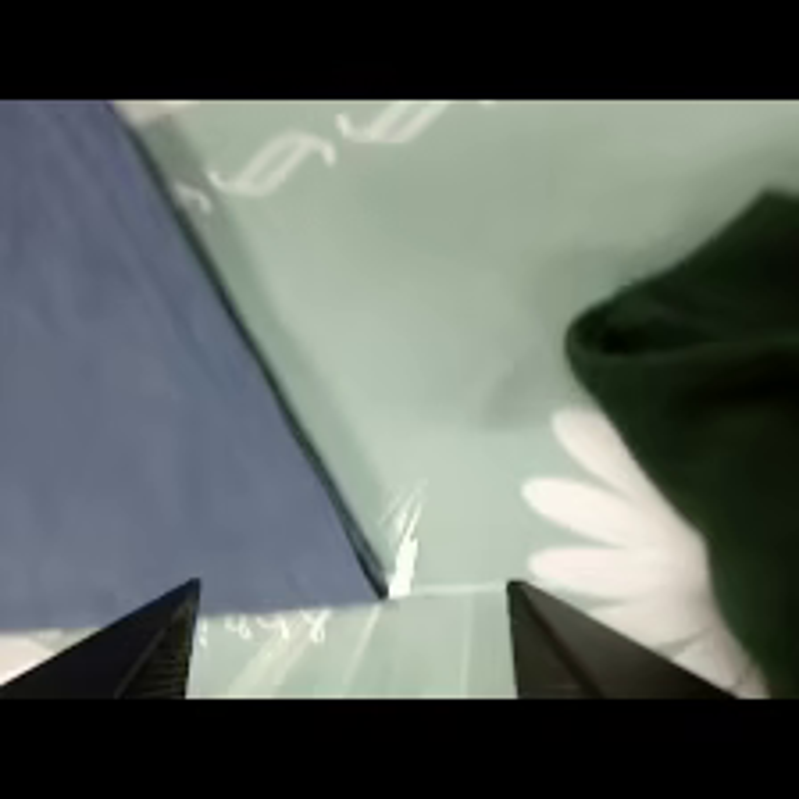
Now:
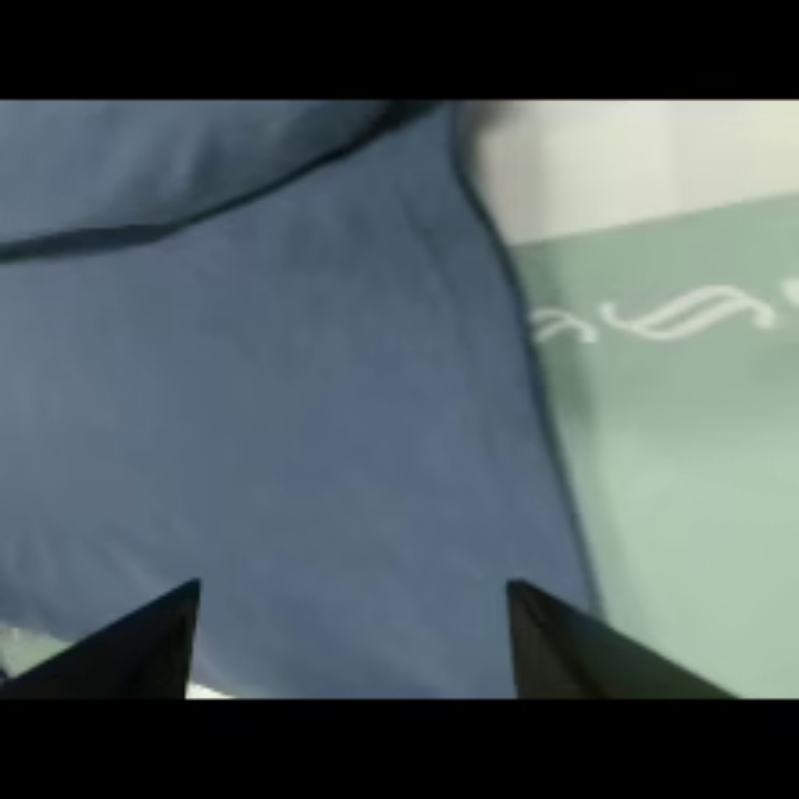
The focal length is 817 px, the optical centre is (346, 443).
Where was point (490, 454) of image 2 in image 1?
[194, 337]
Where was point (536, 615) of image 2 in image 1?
on the gripper
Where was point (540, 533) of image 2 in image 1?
[255, 401]
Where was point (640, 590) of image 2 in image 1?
[345, 431]
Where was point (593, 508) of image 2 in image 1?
[288, 365]
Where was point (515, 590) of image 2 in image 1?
on the gripper
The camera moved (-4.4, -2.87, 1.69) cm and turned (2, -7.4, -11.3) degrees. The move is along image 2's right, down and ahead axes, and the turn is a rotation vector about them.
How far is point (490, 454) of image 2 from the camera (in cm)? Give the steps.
Match in image 1: (194, 337)
Lens distortion: small
With the camera's turn undone = (194, 337) rotated by (-2, 7.4, 11.3) degrees = (321, 350)
Disparity in x = 321 - 490 = -169 px
Pixels from centre = 321 - 346 = -25 px
Depth = (focal length * move right - pixels from centre * move ahead) / disparity = (817 * (-4.4) - (-25) * 1.69) / (-169) = (-3594.8 - (-42.25)) / (-169) = -3552.55 / (-169) = 21.0 cm
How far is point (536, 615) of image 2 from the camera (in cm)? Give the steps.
Match in image 1: it moves with the camera, so can't triangulate
Estimated depth ≈ 17.4 cm
